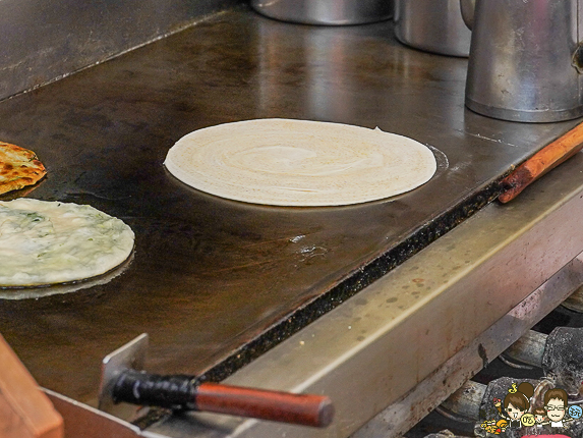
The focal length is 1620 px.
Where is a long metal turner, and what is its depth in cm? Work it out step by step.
Location: (199, 393)
Edge pixels: (104, 377), (332, 416)
Apparent size = sqrt((332 - 104)^2 + (416 - 377)^2) = 231 px
Physical size ≈ 17.7 cm
Distance from the camera = focal length * physical size / apparent size = 1620 * 17.7 / 231 = 124.1 cm
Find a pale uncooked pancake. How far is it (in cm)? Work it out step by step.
Location: (300, 162)
Edge pixels: (166, 158), (434, 166)
Apparent size = sqrt((434 - 166)^2 + (166 - 158)^2) = 268 px
Physical size ≈ 28.2 cm
Distance from the camera = focal length * physical size / apparent size = 1620 * 28.2 / 268 = 170.5 cm
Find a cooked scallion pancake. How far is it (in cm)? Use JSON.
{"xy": [19, 243], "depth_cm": 153.1}
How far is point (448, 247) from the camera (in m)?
1.569
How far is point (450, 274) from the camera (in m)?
1.513
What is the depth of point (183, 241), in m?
1.557
